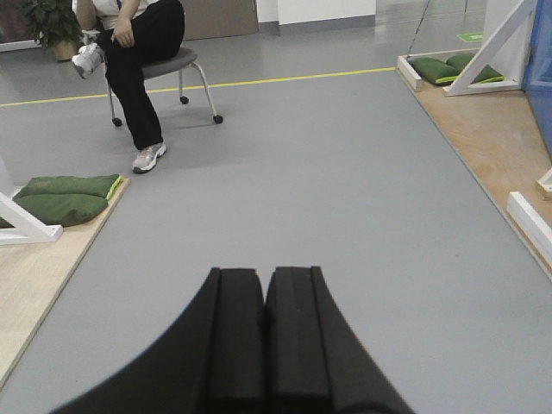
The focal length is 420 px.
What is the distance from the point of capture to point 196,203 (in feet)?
5.98

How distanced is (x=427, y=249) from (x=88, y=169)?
170.0 centimetres

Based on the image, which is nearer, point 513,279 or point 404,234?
point 513,279

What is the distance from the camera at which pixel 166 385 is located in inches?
3.39

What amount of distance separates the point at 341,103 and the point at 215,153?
900mm

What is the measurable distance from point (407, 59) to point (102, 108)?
2.17 metres

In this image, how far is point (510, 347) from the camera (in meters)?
1.07

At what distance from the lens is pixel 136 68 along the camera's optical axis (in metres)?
2.02

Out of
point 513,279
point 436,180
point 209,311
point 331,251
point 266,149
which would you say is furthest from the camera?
point 266,149

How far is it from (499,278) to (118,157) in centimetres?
187.2

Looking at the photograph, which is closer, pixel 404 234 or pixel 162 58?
pixel 404 234

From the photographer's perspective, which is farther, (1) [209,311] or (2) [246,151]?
(2) [246,151]

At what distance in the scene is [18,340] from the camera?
1.26 m

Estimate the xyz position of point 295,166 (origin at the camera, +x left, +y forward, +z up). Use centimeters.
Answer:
(-13.6, 200.2, 10.0)

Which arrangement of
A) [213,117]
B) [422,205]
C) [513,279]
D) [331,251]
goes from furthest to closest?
[213,117]
[422,205]
[331,251]
[513,279]

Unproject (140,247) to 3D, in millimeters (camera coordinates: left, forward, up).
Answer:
(475, 1606, -225)

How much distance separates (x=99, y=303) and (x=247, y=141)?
1.19 metres

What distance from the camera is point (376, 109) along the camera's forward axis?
2470mm

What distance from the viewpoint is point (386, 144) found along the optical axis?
2090 mm

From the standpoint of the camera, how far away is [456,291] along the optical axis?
4.093ft

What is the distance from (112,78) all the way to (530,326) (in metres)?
1.87

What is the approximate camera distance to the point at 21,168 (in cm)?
234.4

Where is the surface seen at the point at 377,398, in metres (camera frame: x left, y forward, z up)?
(-0.023, 0.090, -0.044)
